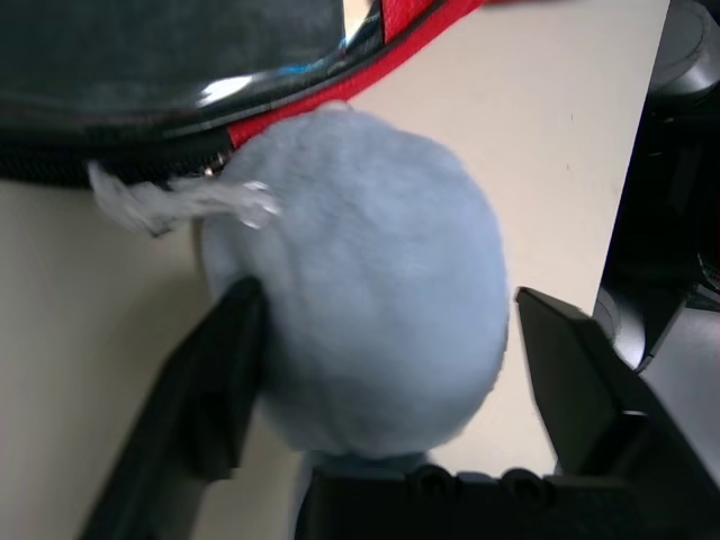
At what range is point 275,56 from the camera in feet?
0.49

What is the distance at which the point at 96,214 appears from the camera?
150 mm

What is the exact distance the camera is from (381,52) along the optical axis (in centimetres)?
16.0

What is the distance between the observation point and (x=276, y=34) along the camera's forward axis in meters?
0.15

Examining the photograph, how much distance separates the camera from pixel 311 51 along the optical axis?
151 millimetres

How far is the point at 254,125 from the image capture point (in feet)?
0.49

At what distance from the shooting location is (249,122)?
0.489ft

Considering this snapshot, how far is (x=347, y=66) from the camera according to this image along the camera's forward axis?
0.514ft

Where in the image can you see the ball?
(372, 304)
